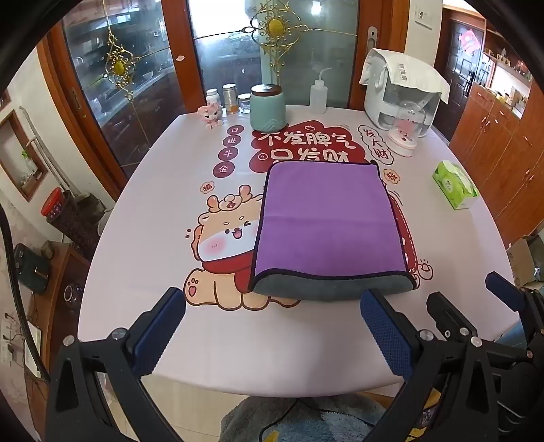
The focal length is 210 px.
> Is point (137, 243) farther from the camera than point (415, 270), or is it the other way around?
point (137, 243)
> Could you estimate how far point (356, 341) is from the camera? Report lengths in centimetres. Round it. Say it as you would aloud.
twenty-eight centimetres
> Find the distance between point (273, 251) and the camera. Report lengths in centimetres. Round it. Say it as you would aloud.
thirty-seven centimetres
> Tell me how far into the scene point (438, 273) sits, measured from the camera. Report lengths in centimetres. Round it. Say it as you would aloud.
thirty-two centimetres
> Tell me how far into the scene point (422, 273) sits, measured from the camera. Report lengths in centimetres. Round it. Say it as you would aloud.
thirty-three centimetres
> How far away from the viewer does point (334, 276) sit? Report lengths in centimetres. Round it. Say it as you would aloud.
thirty-four centimetres
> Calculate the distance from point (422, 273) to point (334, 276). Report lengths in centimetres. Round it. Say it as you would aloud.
nineteen centimetres
